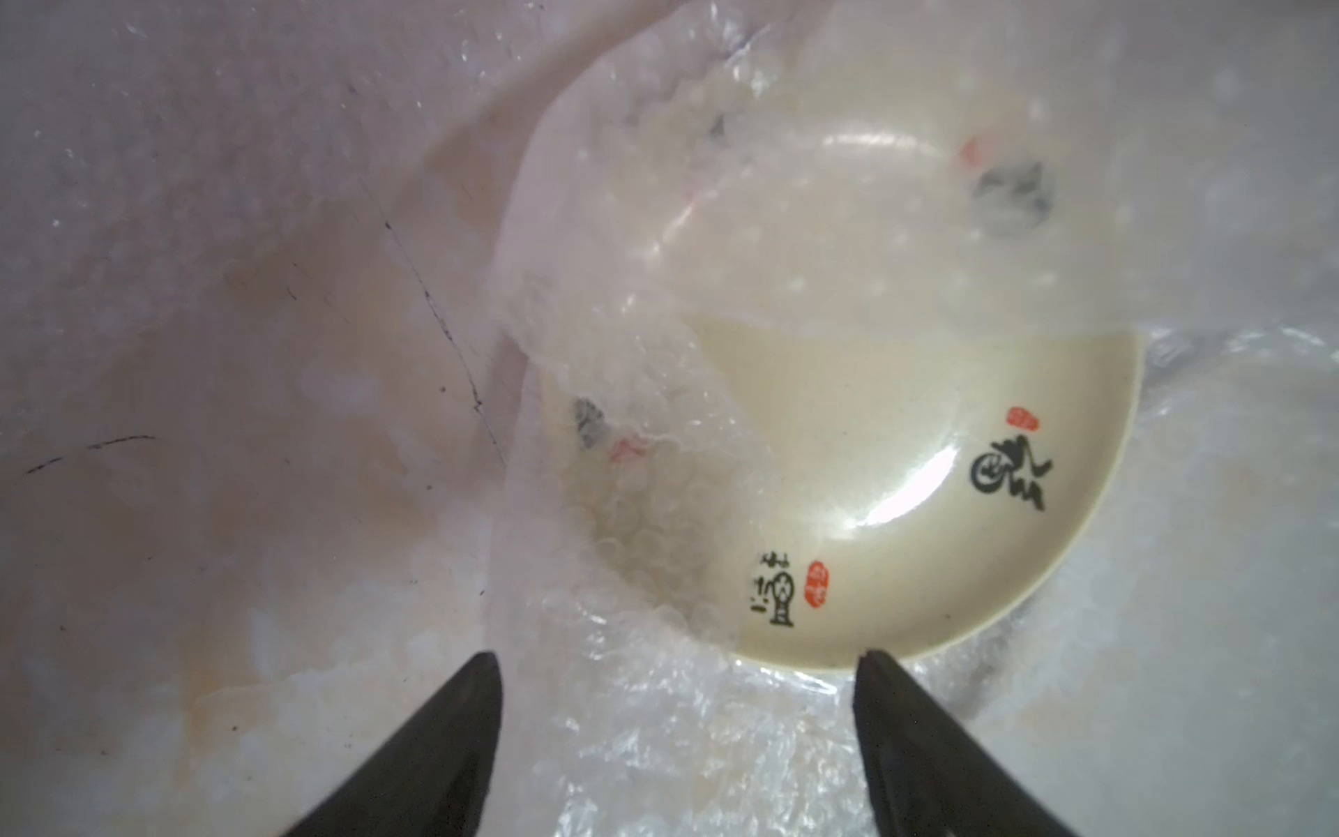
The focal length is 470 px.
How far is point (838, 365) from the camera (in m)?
0.135
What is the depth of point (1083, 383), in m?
0.133
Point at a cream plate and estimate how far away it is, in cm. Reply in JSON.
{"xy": [946, 451], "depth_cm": 13.8}
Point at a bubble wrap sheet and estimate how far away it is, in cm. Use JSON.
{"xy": [1151, 690], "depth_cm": 14.8}
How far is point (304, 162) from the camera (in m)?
0.133
